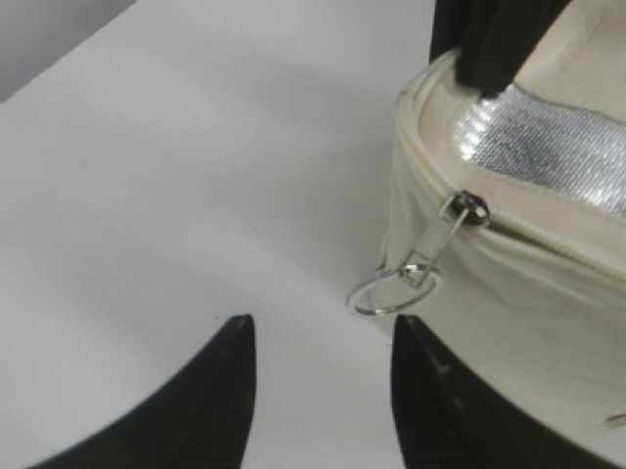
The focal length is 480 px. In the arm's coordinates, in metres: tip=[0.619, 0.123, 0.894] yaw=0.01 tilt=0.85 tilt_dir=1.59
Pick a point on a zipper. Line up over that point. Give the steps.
Zipper: at (527, 230)
Spot straight below the gripper: (321, 415)
Error right in the picture ≈ 0.053 m
Error up in the picture ≈ 0.033 m
Picture right, in the arm's axes = (cos(yaw), sin(yaw)) = (cos(0.01), sin(0.01)) = (1.000, 0.010)
Picture up, in the arm's axes = (-sin(yaw), cos(yaw)) = (-0.010, 1.000)
Move = error right × picture right + error up × picture up = 0.053 × (1.000, 0.010) + 0.033 × (-0.010, 1.000) = (0.053, 0.034) m
Goal = tip + move = (0.619, 0.123) + (0.053, 0.034) = (0.672, 0.157) m
Distance to move = √(0.053² + 0.034²) = 0.063 m
Lined up to begin with (within 0.02 m)? 0.063 ≥ 0.02, so no
